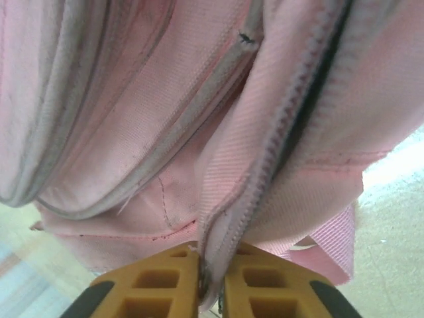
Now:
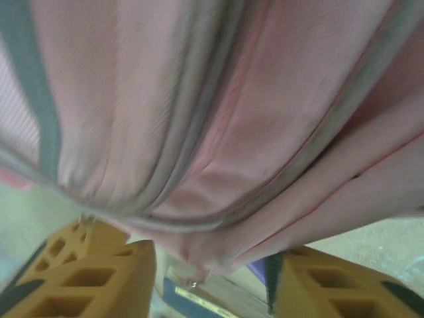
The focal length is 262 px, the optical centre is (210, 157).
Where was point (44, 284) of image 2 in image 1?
on the gripper
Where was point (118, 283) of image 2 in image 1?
on the gripper
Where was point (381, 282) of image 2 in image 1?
on the gripper
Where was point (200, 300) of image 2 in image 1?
out of view
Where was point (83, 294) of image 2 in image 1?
on the gripper
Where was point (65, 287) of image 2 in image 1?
on the gripper
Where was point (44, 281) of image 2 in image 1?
on the gripper
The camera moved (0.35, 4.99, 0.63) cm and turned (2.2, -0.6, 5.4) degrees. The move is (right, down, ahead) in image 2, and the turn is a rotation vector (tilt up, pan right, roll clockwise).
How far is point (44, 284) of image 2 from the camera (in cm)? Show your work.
Match in image 1: it moves with the camera, so can't triangulate
Estimated depth ≈ 6.2 cm
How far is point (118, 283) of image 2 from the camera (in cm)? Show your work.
Match in image 1: it moves with the camera, so can't triangulate
Estimated depth ≈ 6.3 cm
